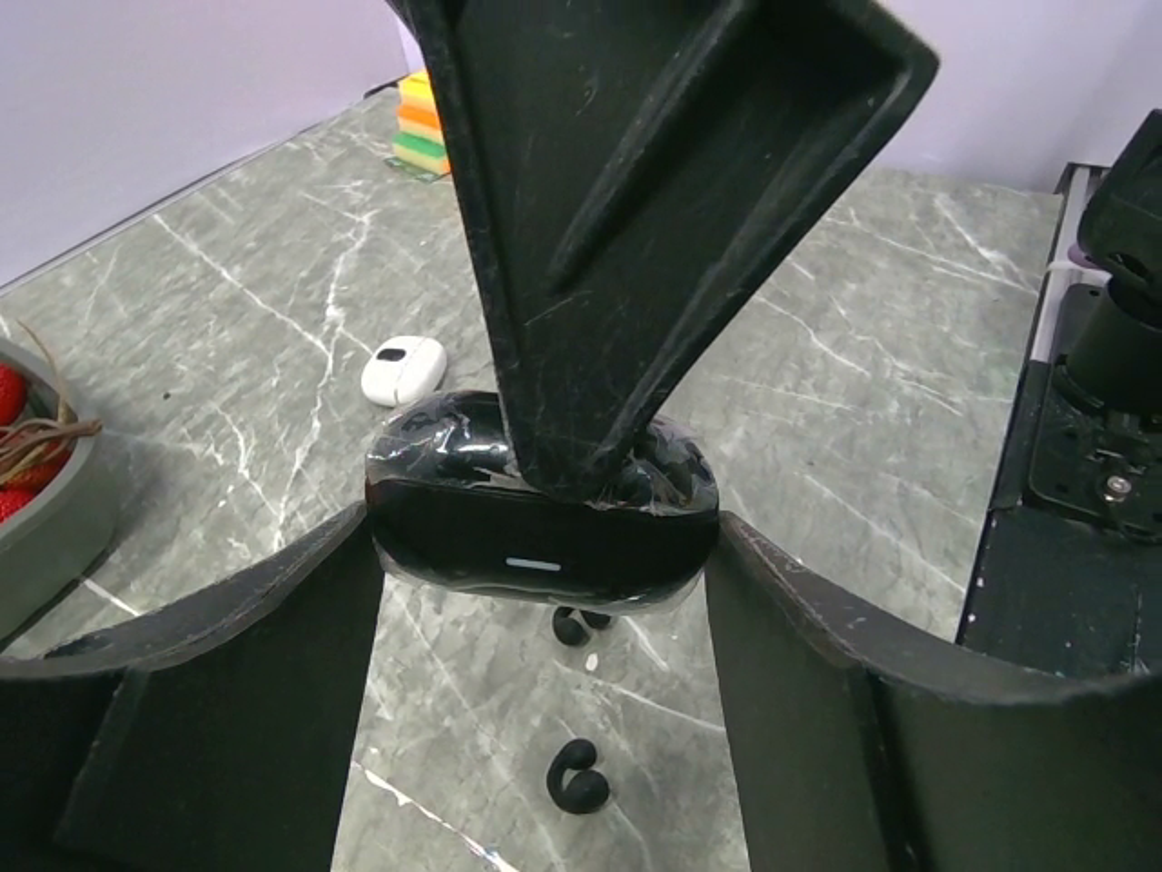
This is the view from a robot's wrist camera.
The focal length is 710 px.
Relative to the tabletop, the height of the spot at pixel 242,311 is 0.0 cm.
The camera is 28.8 cm above the tabletop.
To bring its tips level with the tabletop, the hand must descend 17.0 cm.
